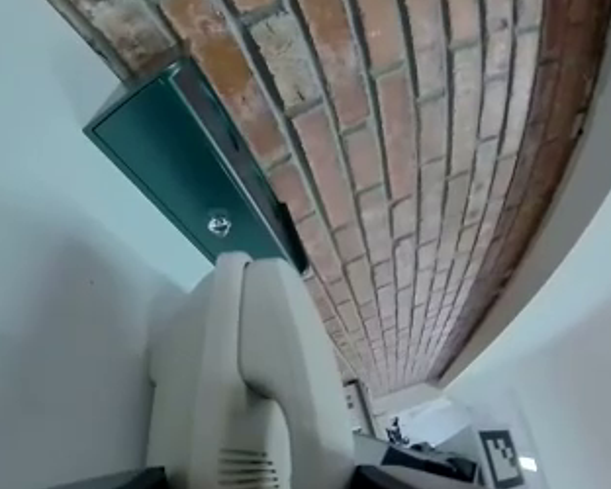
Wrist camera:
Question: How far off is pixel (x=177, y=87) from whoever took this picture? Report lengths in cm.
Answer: 17.7 cm.

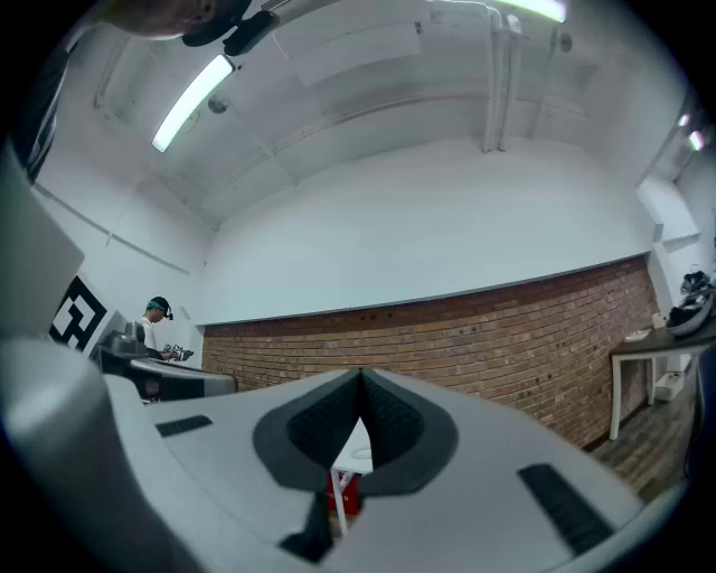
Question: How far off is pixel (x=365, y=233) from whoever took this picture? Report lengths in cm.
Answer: 128.3 cm.

